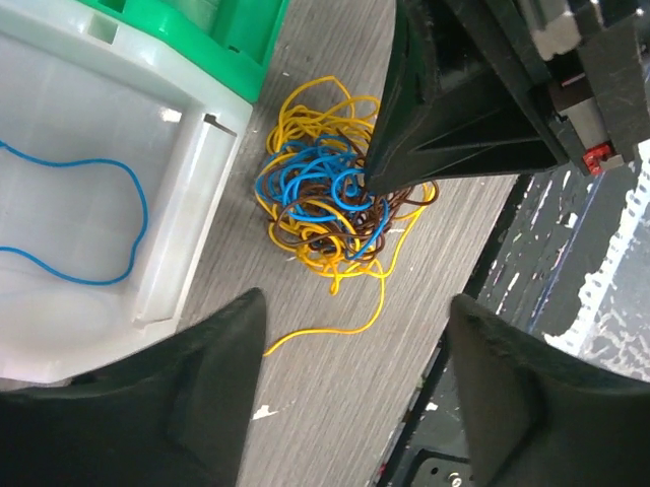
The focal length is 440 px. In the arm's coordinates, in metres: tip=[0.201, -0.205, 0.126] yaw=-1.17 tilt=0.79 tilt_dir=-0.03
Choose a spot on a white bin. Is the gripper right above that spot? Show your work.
White bin: pixel (54, 76)
Going straight down, the gripper lands at: (285, 247)
Error right in the image ≈ -0.101 m
Error up in the image ≈ 0.084 m
Image right, in the arm's axes = (cos(yaw), sin(yaw)) = (cos(-1.17), sin(-1.17)) = (0.390, -0.921)
Image up, in the arm's axes = (-sin(yaw), cos(yaw)) = (0.921, 0.390)
Move = error right × image right + error up × image up = -0.101 × (0.390, -0.921) + 0.084 × (0.921, 0.390) = (0.038, 0.126) m
New position = tip + move = (0.201, -0.205) + (0.038, 0.126) = (0.239, -0.079) m
Length of the move = √(0.038² + 0.126²) = 0.132 m
Lined up (within 0.02 m)? 0.132 ≥ 0.02, so no
